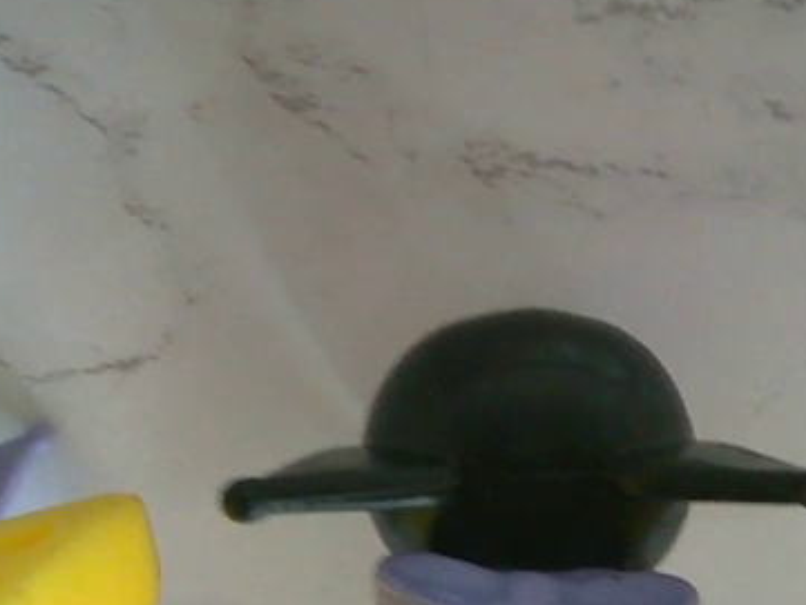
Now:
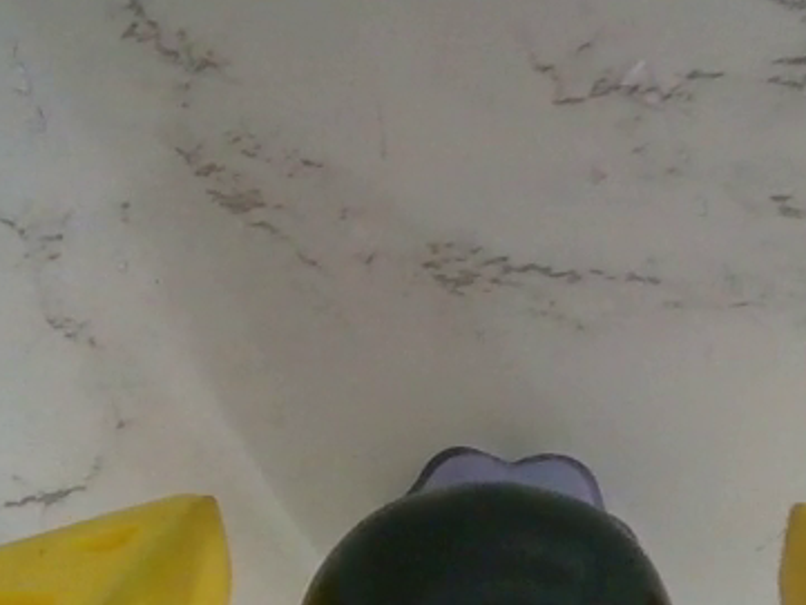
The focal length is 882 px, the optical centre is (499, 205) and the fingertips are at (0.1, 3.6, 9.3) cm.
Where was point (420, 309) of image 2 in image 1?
[458, 198]
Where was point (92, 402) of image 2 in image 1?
[164, 281]
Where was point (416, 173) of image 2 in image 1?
[454, 79]
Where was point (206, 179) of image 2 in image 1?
[269, 84]
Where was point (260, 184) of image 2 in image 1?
[316, 88]
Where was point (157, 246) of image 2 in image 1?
[224, 142]
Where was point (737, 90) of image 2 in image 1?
[735, 10]
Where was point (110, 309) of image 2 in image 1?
[182, 198]
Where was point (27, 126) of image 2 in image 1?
[110, 36]
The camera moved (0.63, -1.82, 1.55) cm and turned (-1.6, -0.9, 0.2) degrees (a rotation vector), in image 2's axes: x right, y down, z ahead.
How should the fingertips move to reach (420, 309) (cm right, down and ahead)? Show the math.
Match in image 1: (458, 198)
Lens distortion: small
With the camera's turn undone = (458, 198) rotated by (1.6, 0.9, -0.2) degrees = (472, 173)
Parallax in y = 173 − 309 = -136 px
Pixels from centre = 173 − 205 = -32 px
Depth = (focal length × move down − pixels from centre × move ahead) ÷ parallax = (882 × (-1.82) − (-32) × 1.55) ÷ (-136) = (-1605.24 − (-49.6)) ÷ (-136) = -1555.64 ÷ (-136) = 11.4 cm
Right of the camera = (x − centre x) × depth ÷ focal length = (420 − 499) × 11.4 ÷ 882 = -1.0 cm
Down from the camera = (y − centre y) × depth ÷ focal length = (309 − 205) × 11.4 ÷ 882 = 1.3 cm
From the fingertips = (right, down, depth) − fingertips = (-1.0, 1.3, 11.4) − (0.1, 3.6, 9.3) = (-1.1, -2.3, 2.1) cm
Is that point where the fingertips would close? no
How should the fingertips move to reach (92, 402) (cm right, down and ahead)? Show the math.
Match in image 1: (164, 281)
Lens distortion: small
With the camera's turn undone = (164, 281) rotated by (1.6, 0.9, -0.2) degrees = (181, 257)
Parallax in y = 257 − 402 = -145 px
Pixels from centre = 257 − 205 = 52 px
Depth = (focal length × move down − pixels from centre × move ahead) ÷ parallax = (882 × (-1.82) − 52 × 1.55) ÷ (-145) = (-1605.24 − 80.6) ÷ (-145) = -1685.84 ÷ (-145) = 11.6 cm
Right of the camera = (x − centre x) × depth ÷ focal length = (92 − 499) × 11.6 ÷ 882 = -5.4 cm
Down from the camera = (y − centre y) × depth ÷ focal length = (402 − 205) × 11.6 ÷ 882 = 2.6 cm
From the fingertips = (right, down, depth) − fingertips = (-5.4, 2.6, 11.6) − (0.1, 3.6, 9.3) = (-5.5, -1.0, 2.3) cm
Is that point where the fingertips would close? no
